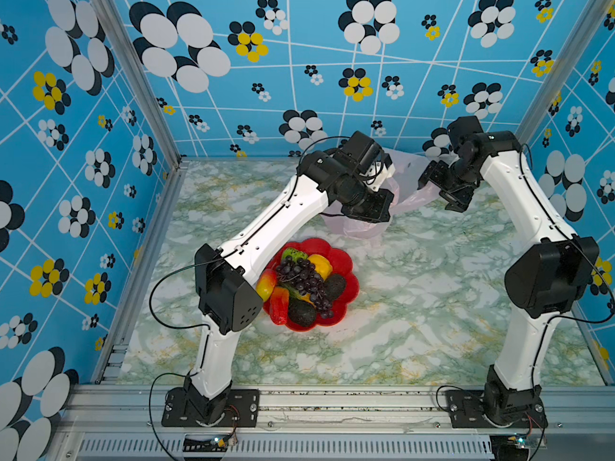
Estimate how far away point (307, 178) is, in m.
0.556
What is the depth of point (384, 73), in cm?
103.2
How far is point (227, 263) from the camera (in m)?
0.492
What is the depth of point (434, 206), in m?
1.104
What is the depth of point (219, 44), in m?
0.956
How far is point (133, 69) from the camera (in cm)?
96.4
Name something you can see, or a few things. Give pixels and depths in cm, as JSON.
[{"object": "dark purple grape bunch", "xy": [300, 273], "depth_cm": 84.8}, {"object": "red orange pepper fruit", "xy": [279, 296], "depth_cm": 84.2}, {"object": "green fruit", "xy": [296, 254], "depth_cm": 91.5}, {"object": "yellow lemon", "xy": [323, 267], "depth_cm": 89.8}]
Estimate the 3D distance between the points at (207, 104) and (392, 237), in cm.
70.3
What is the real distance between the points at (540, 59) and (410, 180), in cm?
55.4
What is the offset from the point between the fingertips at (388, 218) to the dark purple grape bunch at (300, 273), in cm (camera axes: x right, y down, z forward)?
-20.0, 13.8, 7.2
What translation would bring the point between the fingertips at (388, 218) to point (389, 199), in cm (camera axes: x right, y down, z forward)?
-1.6, -4.5, -8.9
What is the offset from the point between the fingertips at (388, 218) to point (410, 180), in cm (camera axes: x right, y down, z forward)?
5.7, -8.6, 3.4
